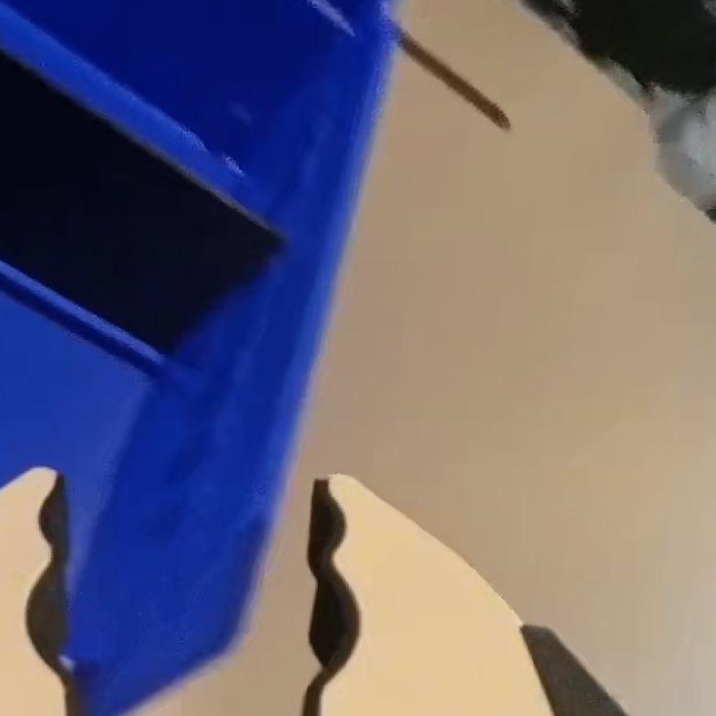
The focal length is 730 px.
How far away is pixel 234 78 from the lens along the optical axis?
1.139 ft

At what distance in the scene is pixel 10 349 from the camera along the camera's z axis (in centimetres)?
24.4

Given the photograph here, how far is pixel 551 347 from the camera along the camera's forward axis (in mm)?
479

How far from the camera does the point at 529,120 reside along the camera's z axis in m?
0.60

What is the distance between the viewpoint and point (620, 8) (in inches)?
86.18

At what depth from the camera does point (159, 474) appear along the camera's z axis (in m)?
0.21

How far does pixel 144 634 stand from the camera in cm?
15.1

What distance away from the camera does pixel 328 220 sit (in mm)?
226
